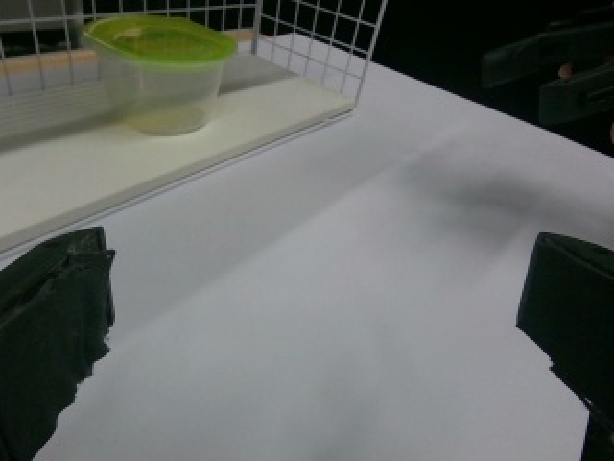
1. Depth ordering question: the spot at pixel column 528, row 250 in front of the spot at pixel column 298, row 379 relative to the camera? Return a boolean.
False
2. What's the depth of the spot at pixel column 273, row 350 in this frame? Give it in cm. Answer in a sentence.
The z-distance from the camera to the spot at pixel column 273, row 350 is 20.3cm.
3. Given 60cm, is the spot at pixel column 401, row 231 nearer the camera than that? Return a boolean.
True
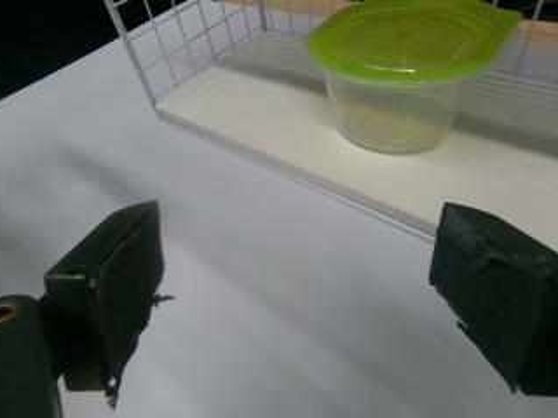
4. Depth ordering question: the spot at pixel column 459, row 263 in front of the spot at pixel column 239, row 249 relative to the camera? Return a boolean.
True
5. What's the depth of the spot at pixel column 555, row 192 in this frame? Give it in cm. Answer in a sentence.
The z-distance from the camera to the spot at pixel column 555, row 192 is 20.4cm.
6. Given 30cm, is the spot at pixel column 546, row 208 nearer the camera than that? Return a boolean.
True
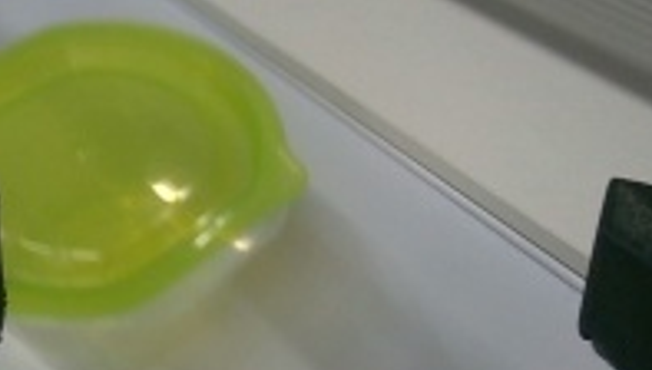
7. Depth ordering question: the spot at pixel column 531, row 28 in front of the spot at pixel column 249, row 219 relative to the camera? Return a boolean.
False
8. What's the depth of the spot at pixel column 431, row 137 in this frame? Give it in cm. Answer in a sentence.
The z-distance from the camera to the spot at pixel column 431, row 137 is 26.5cm.
9. Given 30cm, is the spot at pixel column 173, row 332 nearer the camera than that? Return a boolean.
True
